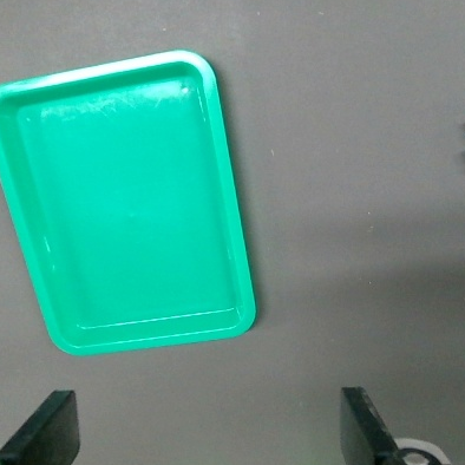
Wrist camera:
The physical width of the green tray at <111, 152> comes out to 27 cm.
